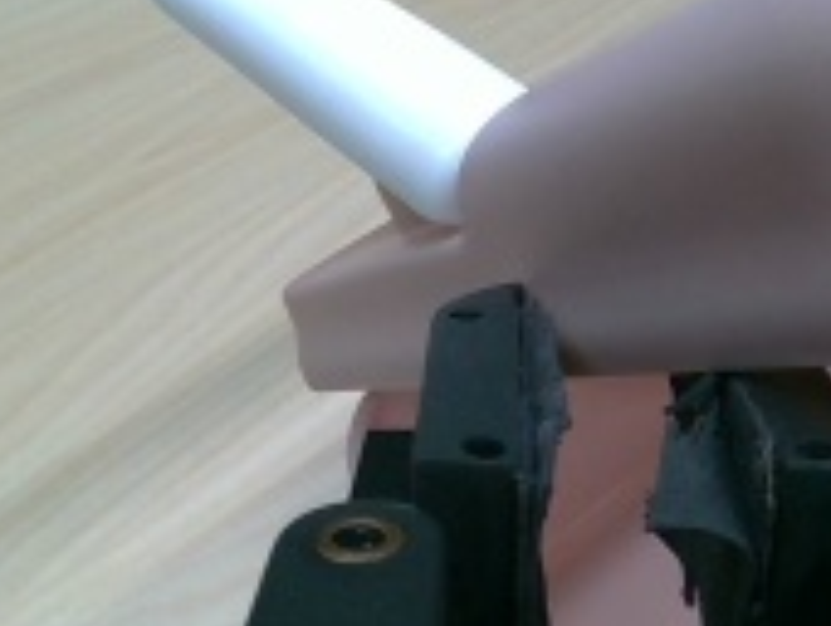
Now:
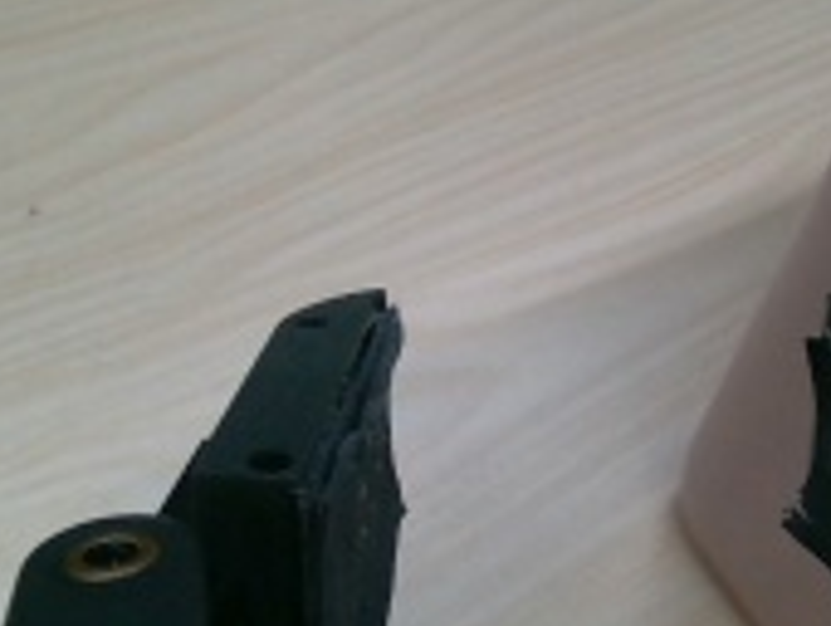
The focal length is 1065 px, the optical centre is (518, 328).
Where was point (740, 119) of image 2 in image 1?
hidden
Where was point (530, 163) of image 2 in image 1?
[281, 403]
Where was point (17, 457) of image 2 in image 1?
out of view
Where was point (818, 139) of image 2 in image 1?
hidden
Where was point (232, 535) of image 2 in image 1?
on the gripper
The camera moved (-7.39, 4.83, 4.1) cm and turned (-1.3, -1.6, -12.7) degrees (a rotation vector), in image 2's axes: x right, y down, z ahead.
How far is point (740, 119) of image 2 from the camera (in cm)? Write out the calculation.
Match in image 1: hidden, so can't triangulate
Estimated depth ≈ 33.7 cm
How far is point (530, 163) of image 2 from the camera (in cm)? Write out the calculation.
Match in image 1: (281, 403)
Lens distortion: small
Without the rotation = (281, 403) rotated by (1.3, 1.6, 12.7) degrees = (304, 328)
Disparity in x = 304 - 530 = -226 px
Pixels from centre = 304 - 518 = -214 px
Depth = (focal length · move right - pixels from centre · move ahead) / disparity = (1065 · (-7.39) - (-214) · 4.1) / (-226) = (-7870.35 - (-877.4)) / (-226) = -6992.95 / (-226) = 30.9 cm
